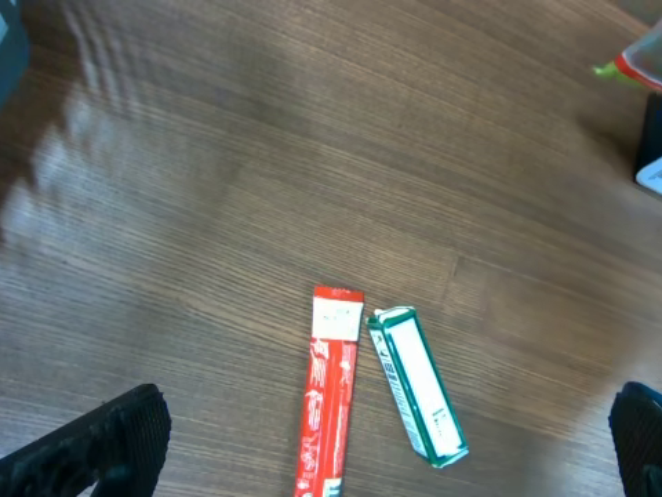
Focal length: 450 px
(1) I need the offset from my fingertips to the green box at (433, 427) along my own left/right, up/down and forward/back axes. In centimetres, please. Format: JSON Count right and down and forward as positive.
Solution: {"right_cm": 2.5, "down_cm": 14.1, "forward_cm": 12.3}
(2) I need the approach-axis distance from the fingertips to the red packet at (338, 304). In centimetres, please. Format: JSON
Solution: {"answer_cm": 17.3}
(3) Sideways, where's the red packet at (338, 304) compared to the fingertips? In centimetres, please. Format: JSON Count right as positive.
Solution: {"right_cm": -3.4}
